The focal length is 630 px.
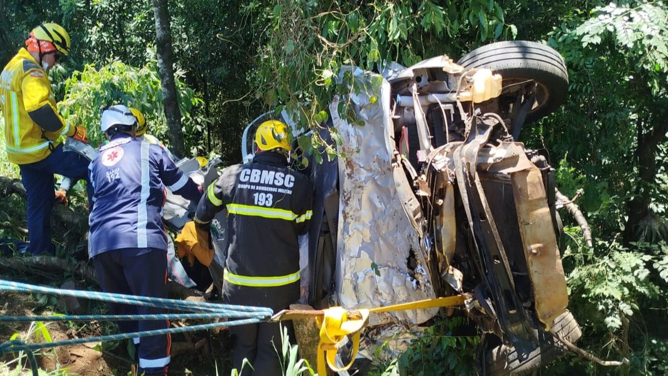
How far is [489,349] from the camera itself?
3.45 m

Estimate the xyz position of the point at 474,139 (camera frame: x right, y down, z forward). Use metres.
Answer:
(0.70, -0.24, 3.16)

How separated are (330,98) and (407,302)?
1287 mm

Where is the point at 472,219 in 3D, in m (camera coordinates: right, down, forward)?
(0.66, 0.15, 3.03)

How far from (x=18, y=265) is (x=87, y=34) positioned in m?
3.83

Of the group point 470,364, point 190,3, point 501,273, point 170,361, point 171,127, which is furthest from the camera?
point 190,3

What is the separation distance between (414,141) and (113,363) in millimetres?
2605

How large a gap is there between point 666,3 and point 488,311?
8.26 feet

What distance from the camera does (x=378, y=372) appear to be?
371cm

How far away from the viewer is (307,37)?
12.6 ft

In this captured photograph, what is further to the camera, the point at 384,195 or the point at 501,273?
the point at 384,195

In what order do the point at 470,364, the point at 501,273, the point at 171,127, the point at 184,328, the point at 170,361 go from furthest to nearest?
the point at 171,127, the point at 170,361, the point at 470,364, the point at 501,273, the point at 184,328

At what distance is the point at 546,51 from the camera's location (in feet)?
12.6

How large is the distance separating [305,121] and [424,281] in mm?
1176

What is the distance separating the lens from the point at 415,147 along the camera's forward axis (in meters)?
3.79

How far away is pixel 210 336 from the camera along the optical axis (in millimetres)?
4773

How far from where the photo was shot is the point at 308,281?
167 inches

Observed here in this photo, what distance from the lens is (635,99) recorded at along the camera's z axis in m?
4.66

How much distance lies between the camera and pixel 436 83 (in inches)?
146

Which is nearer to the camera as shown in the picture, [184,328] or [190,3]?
[184,328]

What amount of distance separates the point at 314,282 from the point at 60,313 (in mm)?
1970

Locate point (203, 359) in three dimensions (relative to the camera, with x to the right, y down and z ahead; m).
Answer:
(-0.97, 1.27, 4.71)
